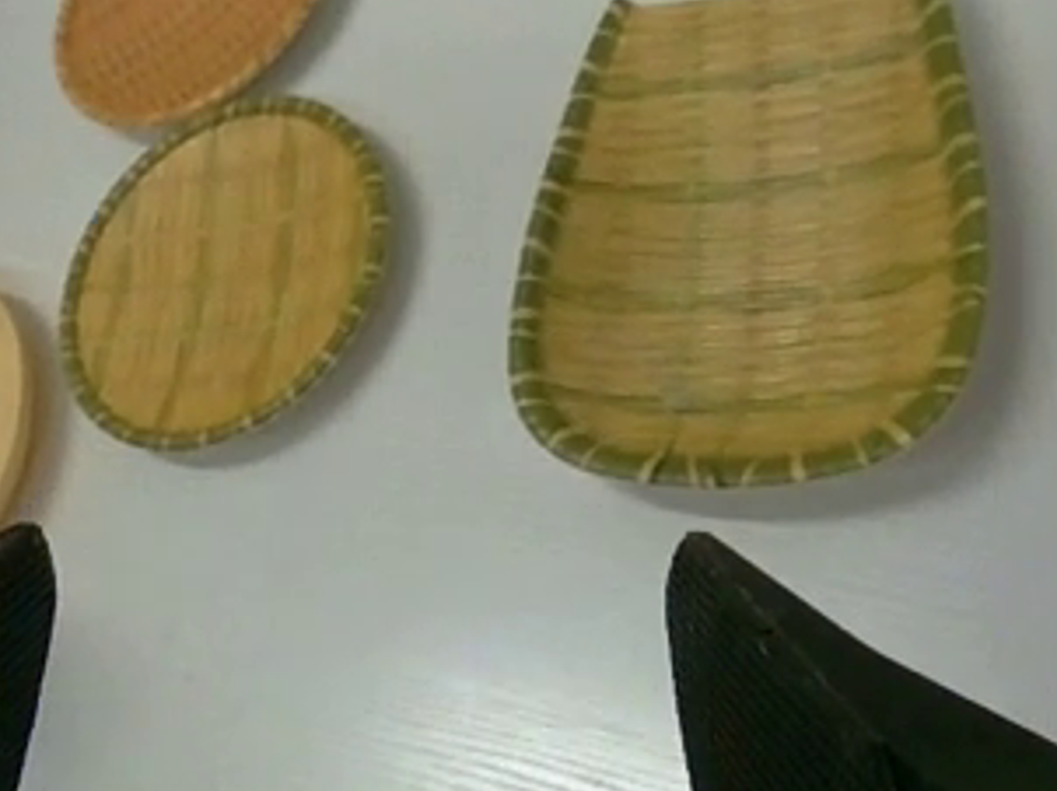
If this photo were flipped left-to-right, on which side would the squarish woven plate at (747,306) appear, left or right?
Left.
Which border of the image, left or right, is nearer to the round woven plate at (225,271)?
Left.
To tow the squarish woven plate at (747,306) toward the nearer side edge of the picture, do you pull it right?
Yes.
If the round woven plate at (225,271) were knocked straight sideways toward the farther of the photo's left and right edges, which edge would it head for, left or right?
Right.
